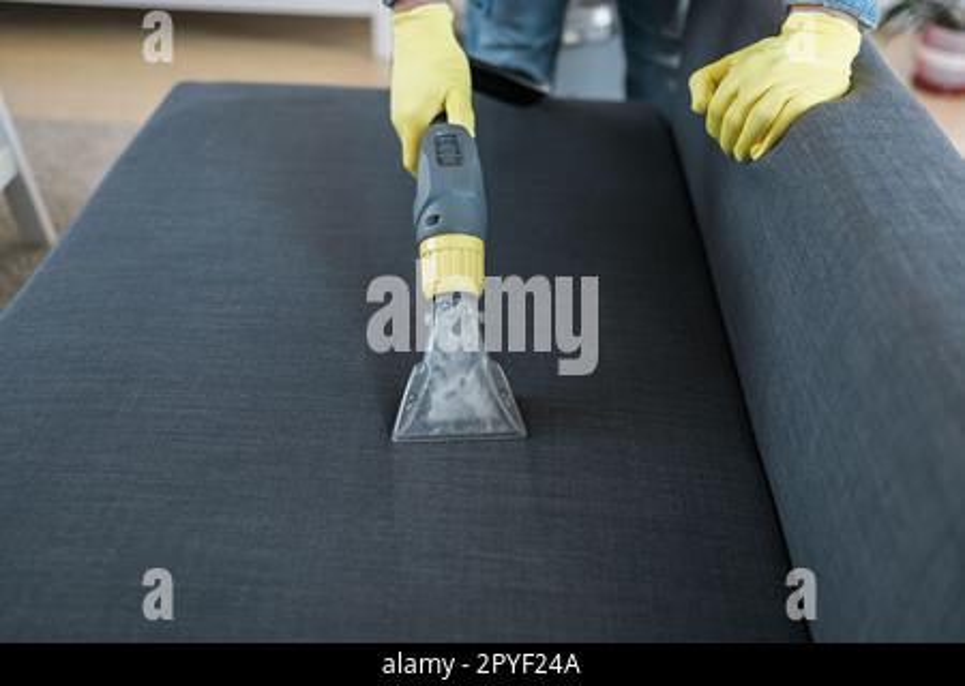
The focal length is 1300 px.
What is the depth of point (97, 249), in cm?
112.4
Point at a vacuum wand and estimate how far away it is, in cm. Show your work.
Position in the image: (453, 292)
Edges: (449, 125), (457, 438)
Apparent span = √((457 − 449)² + (438 − 125)²) = 313 px
True span ≈ 23.9 cm
Distance = focal length × true span / apparent span = 1300 × 23.9 / 313 = 99.3 cm
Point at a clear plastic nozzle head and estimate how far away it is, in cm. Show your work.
Position in the image: (457, 382)
Edges: (455, 294), (459, 438)
Apparent span = √((459 − 455)² + (438 − 294)²) = 144 px
True span ≈ 11.0 cm
Distance = focal length × true span / apparent span = 1300 × 11.0 / 144 = 99.3 cm
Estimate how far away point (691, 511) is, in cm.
95.1
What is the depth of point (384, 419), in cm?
99.9
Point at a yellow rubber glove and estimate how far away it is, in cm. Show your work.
Position in the image: (775, 82)
Edges: (708, 129), (856, 26)
Apparent span = √((856 − 708)² + (129 − 26)²) = 180 px
True span ≈ 14.0 cm
Distance = focal length × true span / apparent span = 1300 × 14.0 / 180 = 101.1 cm
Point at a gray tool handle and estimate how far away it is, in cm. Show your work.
Position in the image: (449, 185)
Edges: (447, 123), (451, 232)
Apparent span = √((451 − 447)² + (232 − 123)²) = 109 px
True span ≈ 8.4 cm
Distance = focal length × true span / apparent span = 1300 × 8.4 / 109 = 100.2 cm
